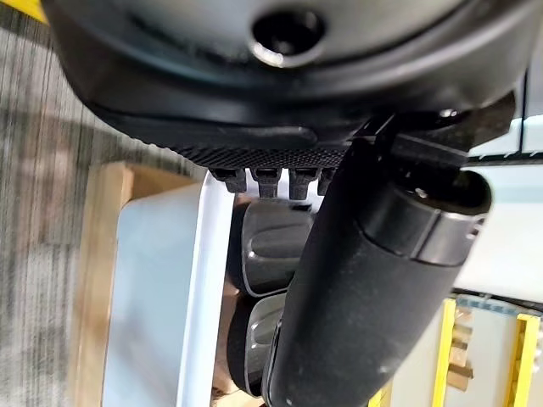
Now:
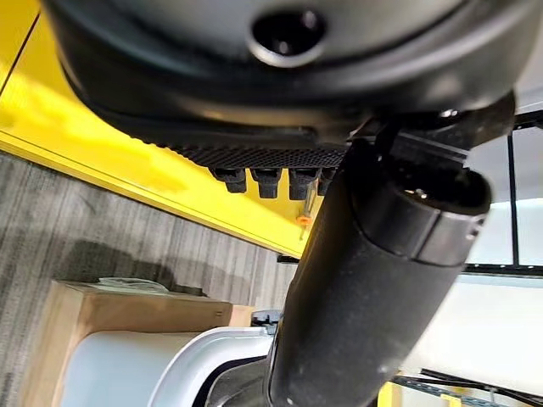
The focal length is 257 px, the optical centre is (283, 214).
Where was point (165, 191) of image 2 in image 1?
hidden
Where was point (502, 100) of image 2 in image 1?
on the gripper
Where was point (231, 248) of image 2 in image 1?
hidden
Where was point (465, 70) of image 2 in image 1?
on the gripper
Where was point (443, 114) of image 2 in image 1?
on the gripper
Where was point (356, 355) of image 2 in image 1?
on the gripper
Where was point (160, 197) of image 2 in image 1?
hidden
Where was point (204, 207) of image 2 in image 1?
hidden
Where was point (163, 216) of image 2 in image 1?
hidden
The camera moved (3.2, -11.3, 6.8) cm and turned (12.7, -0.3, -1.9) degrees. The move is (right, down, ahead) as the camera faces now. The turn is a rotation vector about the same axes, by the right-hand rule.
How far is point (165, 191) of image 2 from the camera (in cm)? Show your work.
In image 1: hidden, so can't triangulate
Depth: about 43.5 cm
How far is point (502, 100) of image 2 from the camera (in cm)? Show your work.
In image 1: it moves with the camera, so can't triangulate
Depth: about 5.3 cm
